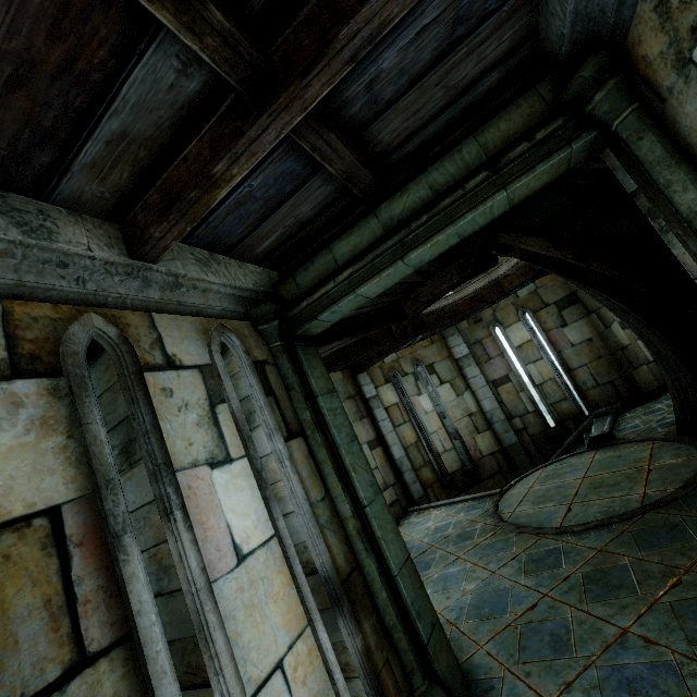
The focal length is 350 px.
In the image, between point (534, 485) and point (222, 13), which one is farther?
point (534, 485)

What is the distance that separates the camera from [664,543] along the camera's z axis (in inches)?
149

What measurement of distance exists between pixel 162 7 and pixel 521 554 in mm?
6267

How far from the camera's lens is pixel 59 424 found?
1.71m

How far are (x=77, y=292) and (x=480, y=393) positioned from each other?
10.6 m

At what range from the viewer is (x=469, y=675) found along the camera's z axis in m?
3.28

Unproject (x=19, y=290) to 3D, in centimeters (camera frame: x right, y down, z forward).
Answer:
(-174, -31, 184)

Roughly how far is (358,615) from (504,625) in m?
2.09

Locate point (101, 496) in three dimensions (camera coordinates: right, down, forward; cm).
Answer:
(-118, 71, 167)

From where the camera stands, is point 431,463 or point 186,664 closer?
point 186,664

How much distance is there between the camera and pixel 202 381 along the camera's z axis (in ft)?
8.30

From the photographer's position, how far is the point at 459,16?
6.77 ft

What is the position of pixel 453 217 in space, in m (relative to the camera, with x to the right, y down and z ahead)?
(0.85, -1.06, 2.81)

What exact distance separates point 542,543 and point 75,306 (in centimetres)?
595

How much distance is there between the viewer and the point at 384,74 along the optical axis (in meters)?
2.20

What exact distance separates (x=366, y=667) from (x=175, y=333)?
107 inches

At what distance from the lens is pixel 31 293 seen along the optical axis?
1884 mm

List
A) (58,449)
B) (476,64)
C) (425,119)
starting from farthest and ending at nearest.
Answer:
1. (425,119)
2. (476,64)
3. (58,449)

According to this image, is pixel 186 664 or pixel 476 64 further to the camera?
pixel 476 64

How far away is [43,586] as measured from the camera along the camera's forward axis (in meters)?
1.40

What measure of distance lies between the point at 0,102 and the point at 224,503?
2.29 meters

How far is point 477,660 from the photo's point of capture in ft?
11.2

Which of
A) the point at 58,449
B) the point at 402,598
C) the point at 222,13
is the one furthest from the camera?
the point at 402,598
